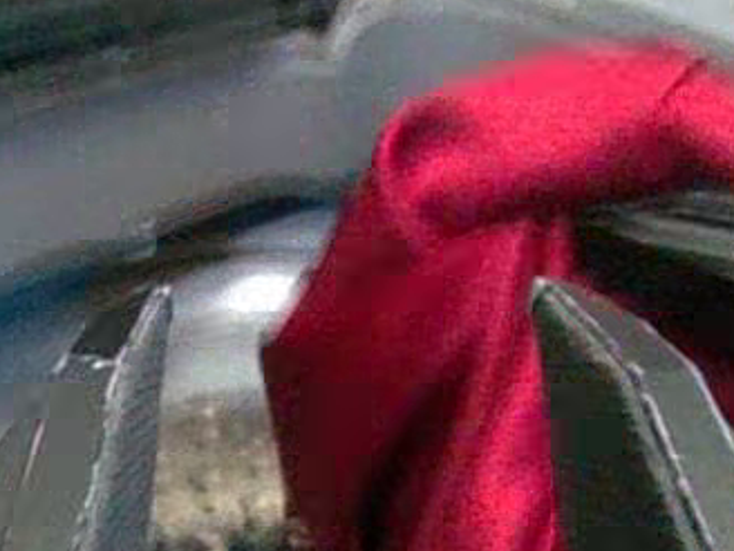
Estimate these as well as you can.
Q1. is the surface at <162, 310> more distant from the lens than the surface at <27, 115>
A1. no

Q2. Can you tell how far the surface at <106, 473> is from the camera? A rough figure will do. Tell me briefly.
A2. About 0.08m.

Q3. If I'm looking through this camera, how far away is the surface at <643, 361>? A rough figure will do. Tell me briefly.
A3. The depth is 0.09m.

Q4. Work out how far the surface at <27, 115> is from the surface at <130, 440>. A rough figure will do. Tell me briefly.
A4. They're about 0.29m apart.

